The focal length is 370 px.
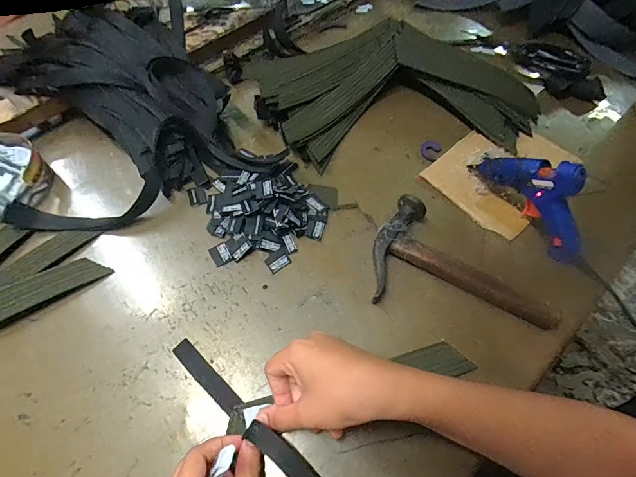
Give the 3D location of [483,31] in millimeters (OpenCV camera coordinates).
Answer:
(263, -329, 583)

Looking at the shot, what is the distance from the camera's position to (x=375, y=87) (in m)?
0.49

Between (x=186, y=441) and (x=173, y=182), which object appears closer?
(x=186, y=441)

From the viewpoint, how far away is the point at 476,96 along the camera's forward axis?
468 mm

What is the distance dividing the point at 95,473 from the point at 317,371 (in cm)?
19.9

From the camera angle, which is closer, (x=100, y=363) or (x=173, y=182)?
(x=100, y=363)

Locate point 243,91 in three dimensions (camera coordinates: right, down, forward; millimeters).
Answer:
(-106, -209, 520)

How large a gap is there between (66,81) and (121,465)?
0.43m

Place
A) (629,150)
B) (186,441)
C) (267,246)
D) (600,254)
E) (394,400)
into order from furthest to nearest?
(629,150) → (600,254) → (267,246) → (186,441) → (394,400)

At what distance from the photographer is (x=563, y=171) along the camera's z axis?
34.1 centimetres

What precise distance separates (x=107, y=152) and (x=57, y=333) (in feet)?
0.75

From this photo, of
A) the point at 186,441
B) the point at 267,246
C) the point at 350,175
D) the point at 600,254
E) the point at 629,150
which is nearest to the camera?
the point at 186,441

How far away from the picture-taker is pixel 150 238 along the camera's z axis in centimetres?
40.0

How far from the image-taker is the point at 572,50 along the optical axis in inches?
22.37

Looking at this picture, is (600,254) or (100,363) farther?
(600,254)

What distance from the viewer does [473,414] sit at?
0.26m

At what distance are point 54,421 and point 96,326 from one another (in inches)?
3.22

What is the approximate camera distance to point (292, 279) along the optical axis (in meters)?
0.38

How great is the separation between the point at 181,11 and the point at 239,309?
0.46 meters

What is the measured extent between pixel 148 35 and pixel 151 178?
0.21 meters

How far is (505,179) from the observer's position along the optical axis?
15.35 inches

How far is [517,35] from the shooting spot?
0.60 meters

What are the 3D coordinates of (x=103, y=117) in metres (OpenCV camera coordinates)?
(-0.255, -0.143, 0.434)
